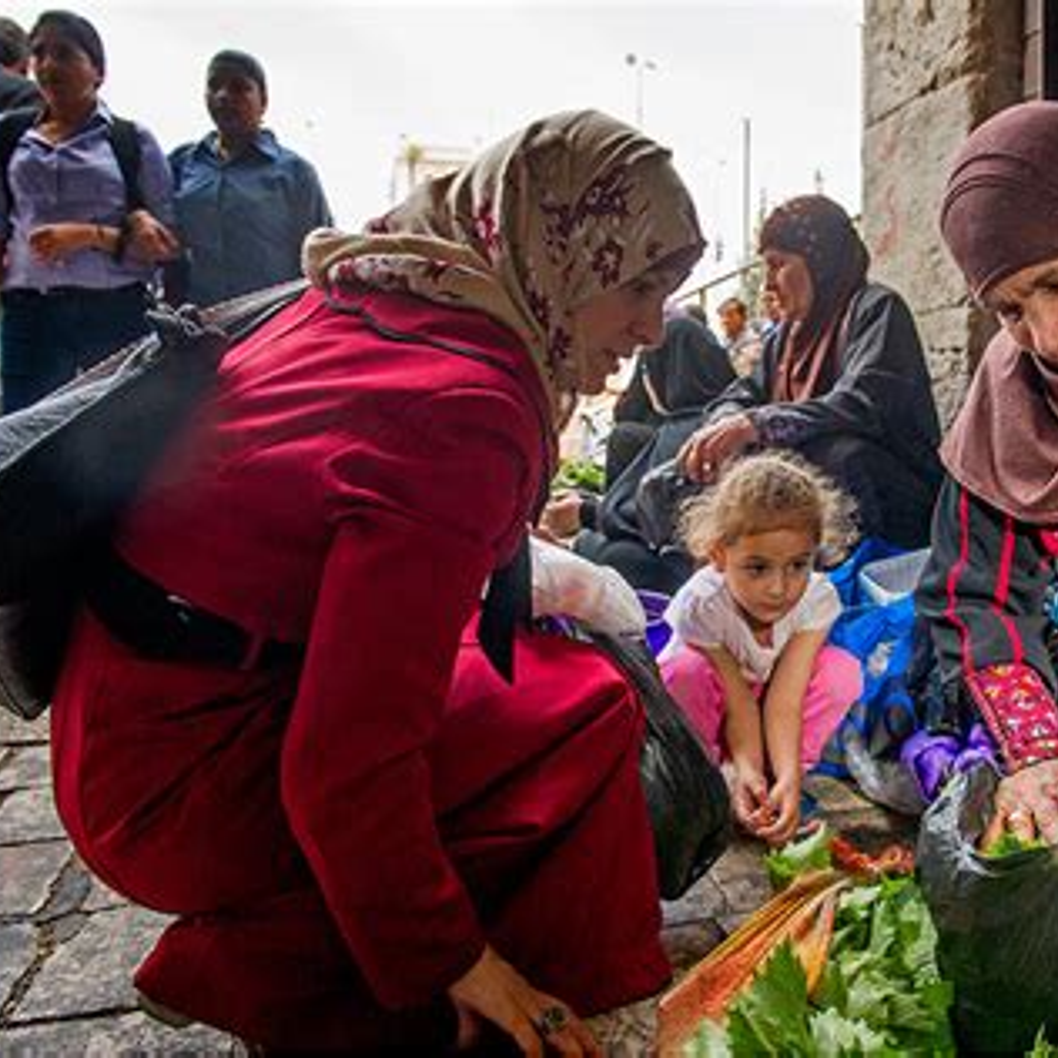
Would you say the little girl at pixel column 761, row 634 is wider than 0.64 m? Yes or no? no
Tell me the distance between the camera and the little girl at pixel column 761, row 634. Use metres. Tell me briefly. Looks like 2.1 m.
